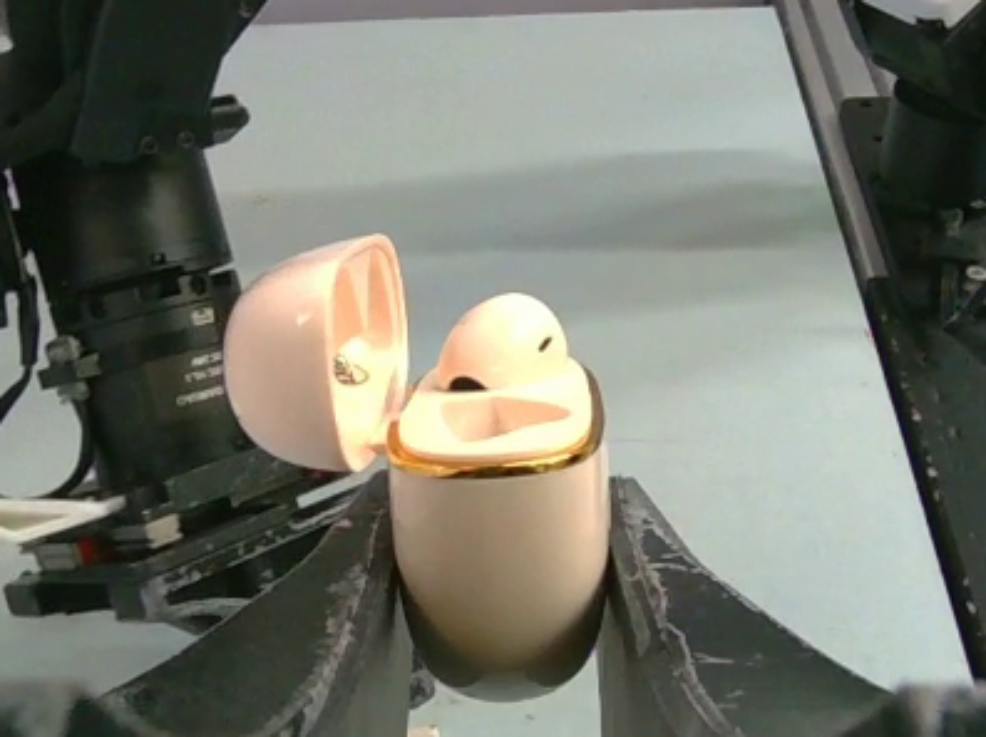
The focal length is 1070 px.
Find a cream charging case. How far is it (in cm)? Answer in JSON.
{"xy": [493, 450], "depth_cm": 10.2}
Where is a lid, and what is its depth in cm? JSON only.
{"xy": [319, 326], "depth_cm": 10.6}
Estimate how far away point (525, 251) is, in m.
0.580
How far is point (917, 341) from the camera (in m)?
0.508
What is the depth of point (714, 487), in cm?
45.4
